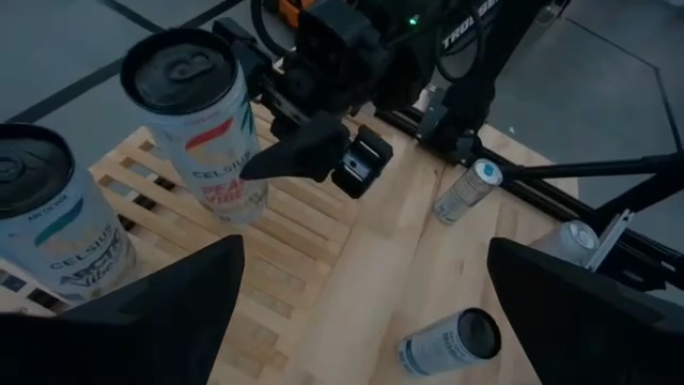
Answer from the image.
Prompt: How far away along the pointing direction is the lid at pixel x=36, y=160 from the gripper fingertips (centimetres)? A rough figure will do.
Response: Roughly 6 cm.

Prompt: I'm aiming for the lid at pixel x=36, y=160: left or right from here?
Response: The lid at pixel x=36, y=160? left.

